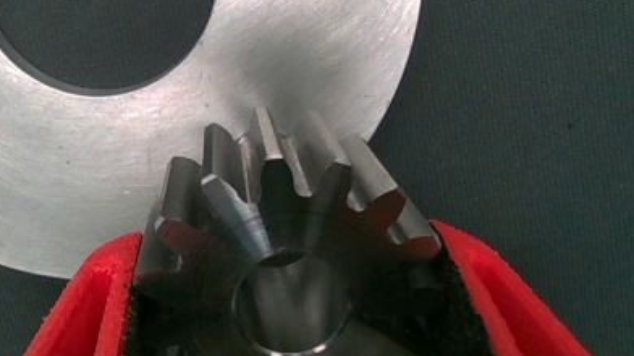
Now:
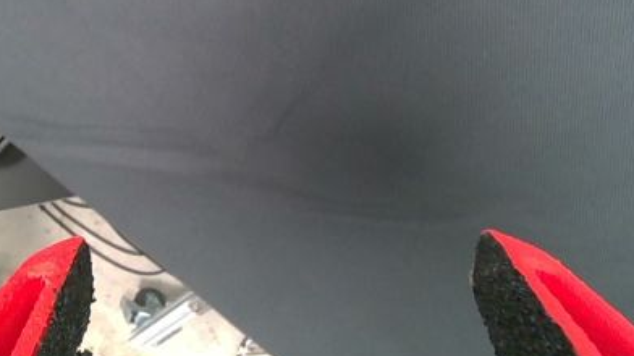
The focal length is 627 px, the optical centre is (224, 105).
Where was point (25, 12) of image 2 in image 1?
out of view
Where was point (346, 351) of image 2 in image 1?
out of view
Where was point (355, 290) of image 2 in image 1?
out of view
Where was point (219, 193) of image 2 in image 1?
out of view
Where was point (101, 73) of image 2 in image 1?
out of view
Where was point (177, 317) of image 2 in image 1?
out of view
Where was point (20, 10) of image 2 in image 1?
out of view
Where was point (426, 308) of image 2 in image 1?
out of view
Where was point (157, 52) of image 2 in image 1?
out of view
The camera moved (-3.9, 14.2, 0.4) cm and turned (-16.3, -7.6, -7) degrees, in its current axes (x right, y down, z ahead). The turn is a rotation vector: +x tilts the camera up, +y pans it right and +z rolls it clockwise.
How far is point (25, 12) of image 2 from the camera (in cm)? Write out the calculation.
In image 1: out of view, so can't triangulate
Estimated depth ≈ 22.2 cm
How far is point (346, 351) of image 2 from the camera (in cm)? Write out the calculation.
In image 1: out of view, so can't triangulate
Estimated depth ≈ 27.2 cm
